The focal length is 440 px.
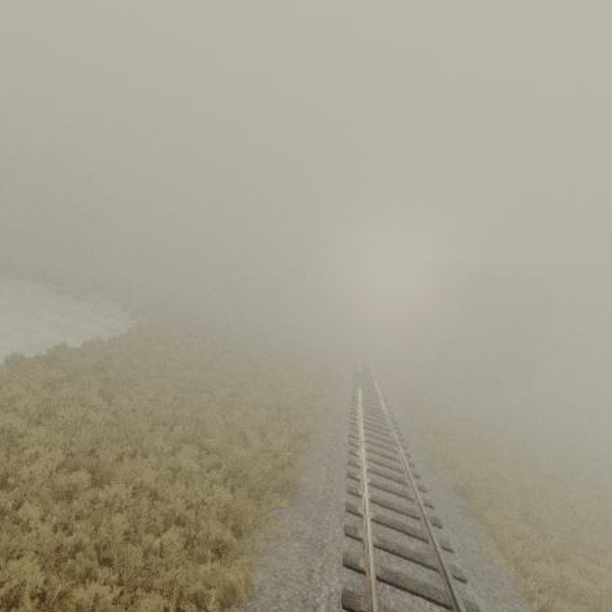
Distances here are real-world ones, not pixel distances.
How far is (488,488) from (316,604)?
13160mm

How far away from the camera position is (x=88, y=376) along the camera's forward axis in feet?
52.8

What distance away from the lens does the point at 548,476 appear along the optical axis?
79.8 feet

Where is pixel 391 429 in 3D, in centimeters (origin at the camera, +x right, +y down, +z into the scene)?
(400, 577, 2191)

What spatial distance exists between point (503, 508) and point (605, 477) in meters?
18.8

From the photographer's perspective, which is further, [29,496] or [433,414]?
[433,414]

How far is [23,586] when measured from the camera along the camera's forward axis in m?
6.03

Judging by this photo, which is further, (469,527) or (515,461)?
(515,461)

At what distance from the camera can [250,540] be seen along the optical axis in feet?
30.2

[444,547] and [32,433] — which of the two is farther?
[444,547]

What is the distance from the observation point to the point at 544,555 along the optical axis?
13.5m

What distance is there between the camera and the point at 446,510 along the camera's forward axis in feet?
45.6

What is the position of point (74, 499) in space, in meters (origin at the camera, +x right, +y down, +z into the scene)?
(-4.55, 3.73, 8.75)

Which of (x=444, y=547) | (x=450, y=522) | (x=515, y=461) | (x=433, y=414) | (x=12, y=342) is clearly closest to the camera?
(x=444, y=547)

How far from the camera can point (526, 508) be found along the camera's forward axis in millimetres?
17380

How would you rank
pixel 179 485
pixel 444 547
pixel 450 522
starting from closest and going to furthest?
pixel 179 485 < pixel 444 547 < pixel 450 522
